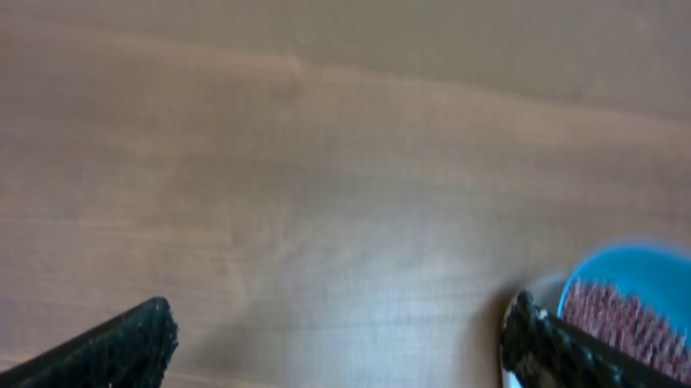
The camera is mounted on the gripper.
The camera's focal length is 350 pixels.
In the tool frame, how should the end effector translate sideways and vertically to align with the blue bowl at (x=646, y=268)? To line the gripper up with the blue bowl at (x=646, y=268) in its own frame, it should move 9.4 inches to the right and 4.0 inches down.
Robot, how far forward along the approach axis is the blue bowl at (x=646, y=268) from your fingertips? About 6.0 inches along the axis.
